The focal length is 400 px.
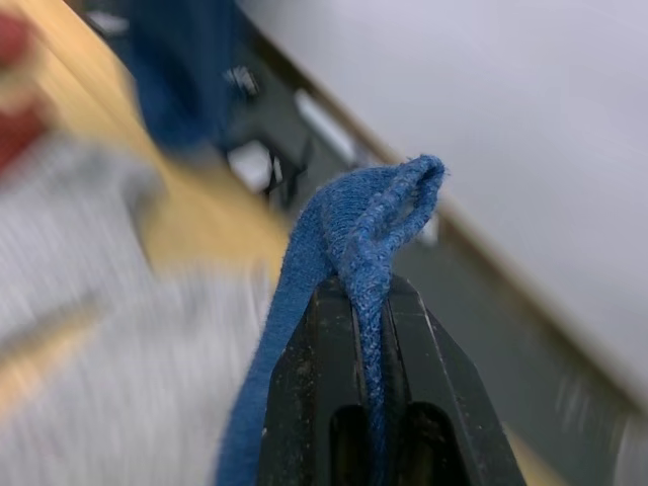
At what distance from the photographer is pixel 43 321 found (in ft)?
0.479

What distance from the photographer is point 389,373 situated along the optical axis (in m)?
0.065

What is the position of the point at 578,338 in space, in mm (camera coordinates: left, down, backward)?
(-605, 239, -926)

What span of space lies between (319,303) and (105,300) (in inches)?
4.67

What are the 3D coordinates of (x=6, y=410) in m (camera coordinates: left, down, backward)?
(0.109, 0.059, -0.133)

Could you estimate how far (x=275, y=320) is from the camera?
4.13 inches

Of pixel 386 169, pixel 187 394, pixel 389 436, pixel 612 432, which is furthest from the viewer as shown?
pixel 612 432

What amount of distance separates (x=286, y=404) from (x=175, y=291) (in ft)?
0.391

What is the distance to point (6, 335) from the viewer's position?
141 mm

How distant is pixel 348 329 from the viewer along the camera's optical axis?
6.8 cm

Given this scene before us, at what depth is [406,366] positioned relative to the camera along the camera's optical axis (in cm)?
6.2

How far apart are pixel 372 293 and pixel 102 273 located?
13.0cm

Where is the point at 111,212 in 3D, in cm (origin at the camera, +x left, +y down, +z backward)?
(9.5, -1.2, -17.5)

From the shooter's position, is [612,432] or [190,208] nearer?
[190,208]

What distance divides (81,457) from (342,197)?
4.64 inches

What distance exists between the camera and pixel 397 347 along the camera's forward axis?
0.066 metres

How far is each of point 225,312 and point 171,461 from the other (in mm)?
55

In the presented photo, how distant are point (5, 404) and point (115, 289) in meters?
0.051

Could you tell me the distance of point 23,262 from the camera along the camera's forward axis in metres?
0.157

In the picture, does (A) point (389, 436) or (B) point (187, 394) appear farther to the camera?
(B) point (187, 394)

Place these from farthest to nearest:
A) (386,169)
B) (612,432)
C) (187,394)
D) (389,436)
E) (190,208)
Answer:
1. (612,432)
2. (190,208)
3. (187,394)
4. (386,169)
5. (389,436)

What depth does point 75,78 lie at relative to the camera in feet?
0.780

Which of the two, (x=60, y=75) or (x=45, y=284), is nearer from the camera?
(x=45, y=284)
